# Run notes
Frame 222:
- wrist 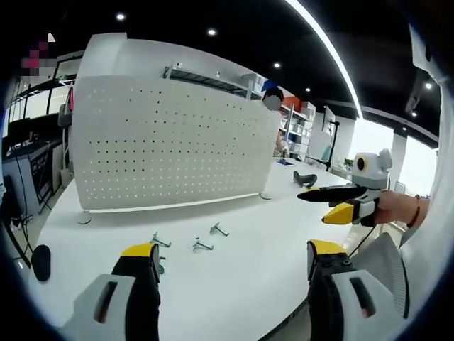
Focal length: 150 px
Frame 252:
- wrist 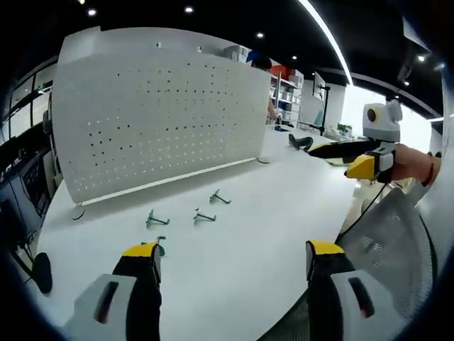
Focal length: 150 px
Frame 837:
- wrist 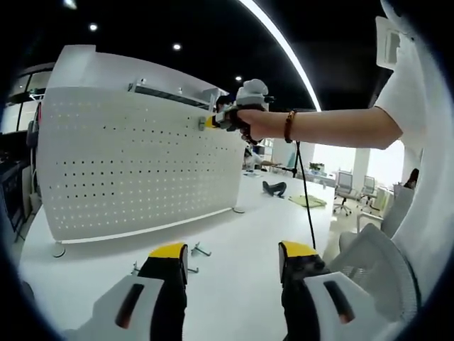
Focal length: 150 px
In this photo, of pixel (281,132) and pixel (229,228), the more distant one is pixel (229,228).
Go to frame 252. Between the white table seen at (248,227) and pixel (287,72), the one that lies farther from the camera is pixel (287,72).
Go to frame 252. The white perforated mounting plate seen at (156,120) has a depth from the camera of one foot.
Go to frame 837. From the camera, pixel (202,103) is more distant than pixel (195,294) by eight feet.
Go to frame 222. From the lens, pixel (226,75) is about nine feet away.
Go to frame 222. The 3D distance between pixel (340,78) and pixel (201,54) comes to eleven feet.
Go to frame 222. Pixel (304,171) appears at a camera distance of five feet.
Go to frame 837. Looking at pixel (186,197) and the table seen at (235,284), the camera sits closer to the table seen at (235,284).
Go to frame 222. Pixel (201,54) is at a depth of seven feet.
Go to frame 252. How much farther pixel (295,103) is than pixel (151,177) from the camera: twelve feet.
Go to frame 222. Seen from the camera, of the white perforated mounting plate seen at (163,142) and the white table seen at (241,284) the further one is the white perforated mounting plate.
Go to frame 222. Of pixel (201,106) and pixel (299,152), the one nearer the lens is pixel (201,106).
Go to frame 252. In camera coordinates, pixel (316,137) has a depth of five feet.
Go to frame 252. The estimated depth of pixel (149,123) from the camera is one foot.
